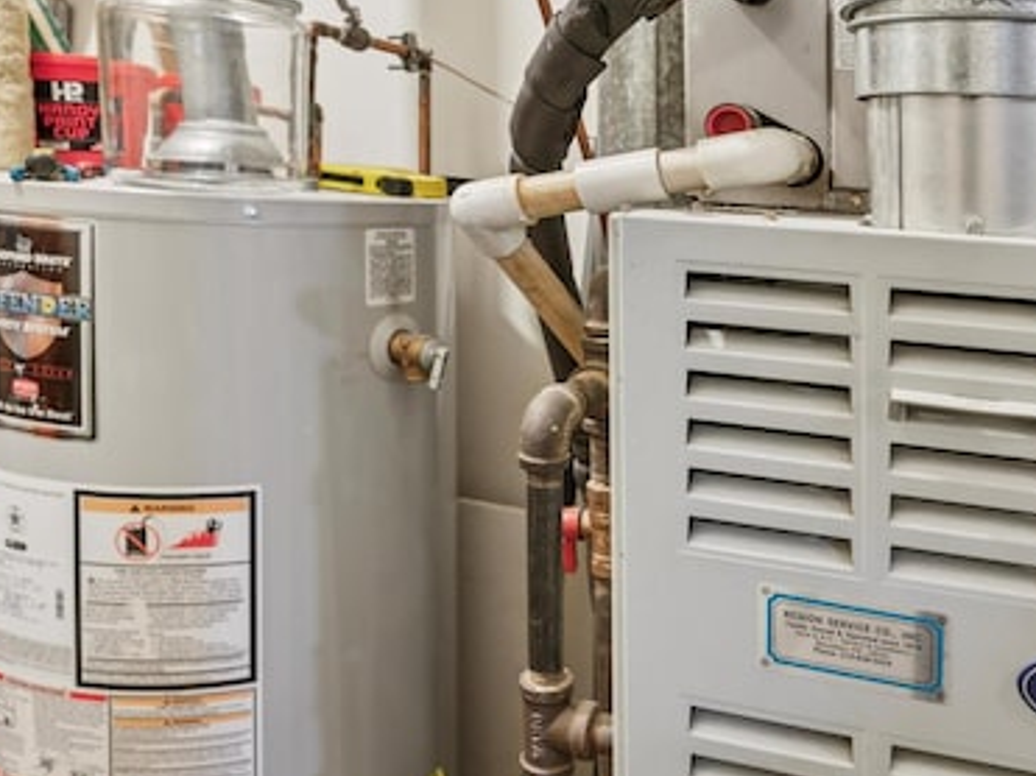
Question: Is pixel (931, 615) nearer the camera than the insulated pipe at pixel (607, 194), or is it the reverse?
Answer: pixel (931, 615)

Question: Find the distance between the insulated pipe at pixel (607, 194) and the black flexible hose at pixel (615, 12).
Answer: 15.1cm

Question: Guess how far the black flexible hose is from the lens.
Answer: 87.6cm

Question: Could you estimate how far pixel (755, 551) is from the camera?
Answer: 69.9cm

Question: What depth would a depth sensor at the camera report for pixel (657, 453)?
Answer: 71.7cm

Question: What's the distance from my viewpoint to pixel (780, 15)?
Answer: 91.0cm

